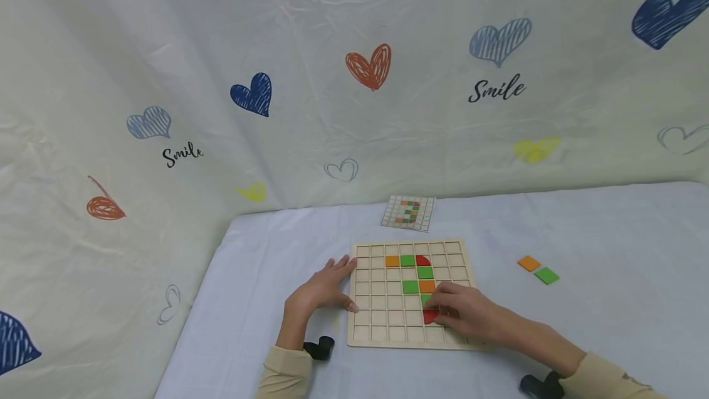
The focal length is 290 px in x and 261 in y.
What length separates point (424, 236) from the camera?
62.1 centimetres

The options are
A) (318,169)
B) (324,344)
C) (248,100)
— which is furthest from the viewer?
(318,169)

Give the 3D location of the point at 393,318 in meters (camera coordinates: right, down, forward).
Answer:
(0.067, 0.227, 0.515)

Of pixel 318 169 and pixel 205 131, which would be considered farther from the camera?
pixel 318 169

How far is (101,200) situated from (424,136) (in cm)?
55.5

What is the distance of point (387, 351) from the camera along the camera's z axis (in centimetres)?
48.1

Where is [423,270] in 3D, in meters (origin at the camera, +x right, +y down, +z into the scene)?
(0.129, 0.149, 0.567)

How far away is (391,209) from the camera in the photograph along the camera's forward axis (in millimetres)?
694

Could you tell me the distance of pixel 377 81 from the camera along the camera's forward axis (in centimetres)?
51.8

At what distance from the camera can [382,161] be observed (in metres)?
0.660

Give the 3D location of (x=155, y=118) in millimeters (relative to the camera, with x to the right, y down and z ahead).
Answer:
(-351, -158, 493)

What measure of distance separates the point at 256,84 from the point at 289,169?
0.215 meters

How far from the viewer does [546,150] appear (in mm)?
612

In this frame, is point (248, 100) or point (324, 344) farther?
point (248, 100)

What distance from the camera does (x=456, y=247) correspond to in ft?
1.940

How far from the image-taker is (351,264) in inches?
23.56

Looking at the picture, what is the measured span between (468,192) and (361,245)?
0.929ft

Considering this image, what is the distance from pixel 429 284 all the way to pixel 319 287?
0.208 m

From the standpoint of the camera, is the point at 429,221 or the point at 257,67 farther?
the point at 429,221

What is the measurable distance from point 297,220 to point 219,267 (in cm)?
21.6

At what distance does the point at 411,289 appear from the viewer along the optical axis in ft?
1.791

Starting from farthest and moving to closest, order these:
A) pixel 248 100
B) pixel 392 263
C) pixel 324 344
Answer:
1. pixel 392 263
2. pixel 248 100
3. pixel 324 344

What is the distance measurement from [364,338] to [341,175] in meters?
0.377
